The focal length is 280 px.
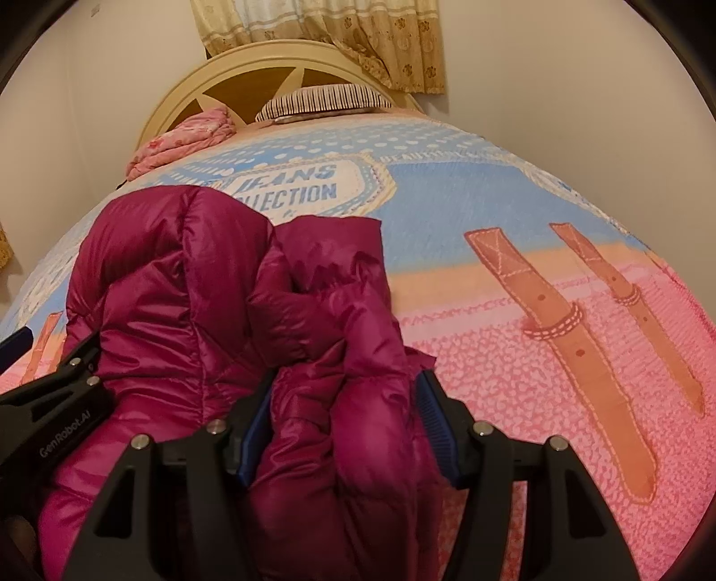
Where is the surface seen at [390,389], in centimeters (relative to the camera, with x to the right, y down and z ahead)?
(1.5, 3.0, 9.6)

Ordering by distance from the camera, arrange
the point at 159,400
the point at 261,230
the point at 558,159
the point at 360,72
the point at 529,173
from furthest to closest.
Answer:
1. the point at 360,72
2. the point at 558,159
3. the point at 529,173
4. the point at 261,230
5. the point at 159,400

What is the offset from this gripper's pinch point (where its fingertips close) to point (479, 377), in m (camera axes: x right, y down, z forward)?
(0.071, 0.004, 0.009)

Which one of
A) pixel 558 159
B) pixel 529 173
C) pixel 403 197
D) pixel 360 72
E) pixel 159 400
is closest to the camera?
pixel 159 400

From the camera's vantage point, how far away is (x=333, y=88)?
101.2cm

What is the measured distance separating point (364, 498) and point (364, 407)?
33mm

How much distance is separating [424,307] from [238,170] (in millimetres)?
498

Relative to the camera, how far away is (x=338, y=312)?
0.371ft

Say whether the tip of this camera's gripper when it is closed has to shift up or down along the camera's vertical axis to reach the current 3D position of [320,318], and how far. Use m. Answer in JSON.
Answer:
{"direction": "up", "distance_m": 0.031}

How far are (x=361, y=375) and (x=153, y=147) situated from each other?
147.0 cm

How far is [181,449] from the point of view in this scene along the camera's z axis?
6.1 cm

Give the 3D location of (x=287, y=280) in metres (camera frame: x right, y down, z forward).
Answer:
(-0.028, -0.011, 0.119)

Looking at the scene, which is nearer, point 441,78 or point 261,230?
point 261,230

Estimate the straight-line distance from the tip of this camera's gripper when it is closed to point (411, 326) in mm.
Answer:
62

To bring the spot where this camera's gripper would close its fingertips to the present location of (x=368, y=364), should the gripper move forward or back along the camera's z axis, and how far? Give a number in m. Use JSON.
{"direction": "back", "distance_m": 0.027}

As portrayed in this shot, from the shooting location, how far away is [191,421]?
89 millimetres

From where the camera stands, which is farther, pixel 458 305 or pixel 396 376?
pixel 458 305

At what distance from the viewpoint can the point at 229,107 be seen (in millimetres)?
1174

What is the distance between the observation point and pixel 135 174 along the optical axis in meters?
0.910

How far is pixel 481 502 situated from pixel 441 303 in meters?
0.151

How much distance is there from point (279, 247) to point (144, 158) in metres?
1.417

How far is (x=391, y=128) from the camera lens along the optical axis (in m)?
0.690

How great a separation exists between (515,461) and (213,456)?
83mm

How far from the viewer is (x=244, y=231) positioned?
12.1cm

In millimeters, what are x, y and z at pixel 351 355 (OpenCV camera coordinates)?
(0, 19, 105)

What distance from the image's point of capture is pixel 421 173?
1.199ft

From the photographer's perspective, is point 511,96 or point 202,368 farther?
point 511,96
